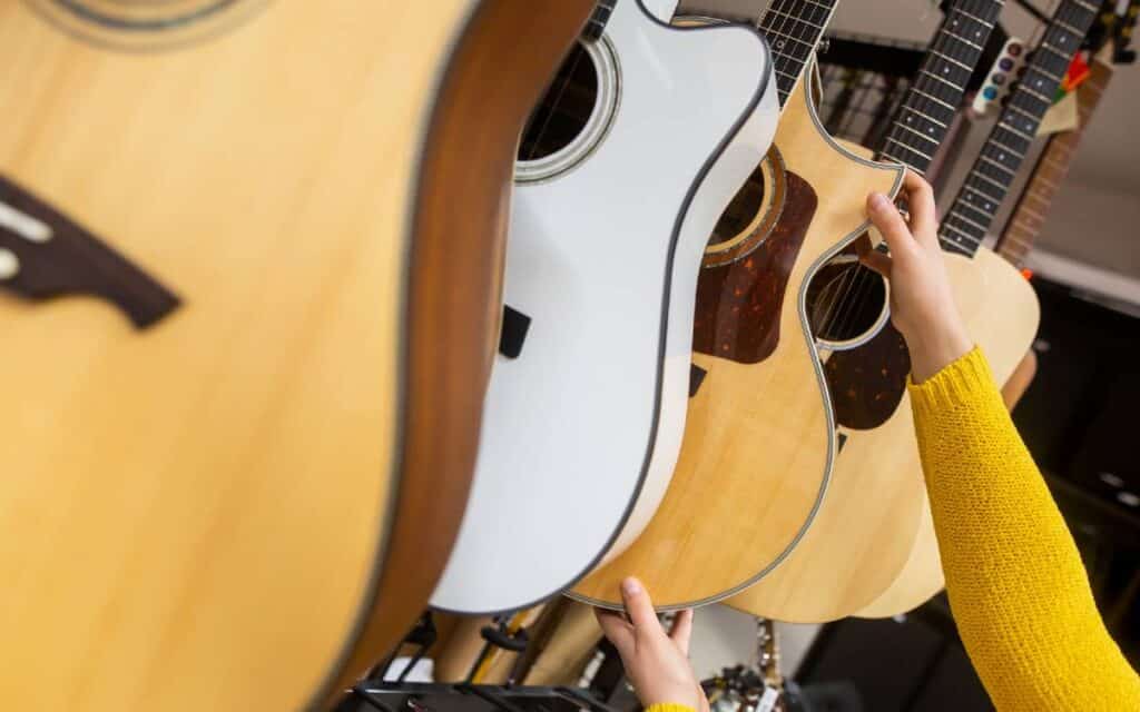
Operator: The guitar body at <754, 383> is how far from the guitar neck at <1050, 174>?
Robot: 1.053 m.
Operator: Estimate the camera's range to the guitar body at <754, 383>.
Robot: 1.133 m.
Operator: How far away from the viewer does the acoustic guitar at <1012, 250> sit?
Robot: 1.928 m.
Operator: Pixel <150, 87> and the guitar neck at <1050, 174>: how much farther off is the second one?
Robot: 1.263 m.
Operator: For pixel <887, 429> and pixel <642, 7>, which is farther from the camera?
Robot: Pixel <887, 429>.
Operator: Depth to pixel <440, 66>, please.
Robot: 0.691 m.
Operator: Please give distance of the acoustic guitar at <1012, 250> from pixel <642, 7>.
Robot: 1.155 m.
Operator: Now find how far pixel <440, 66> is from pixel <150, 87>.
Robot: 0.160 m.
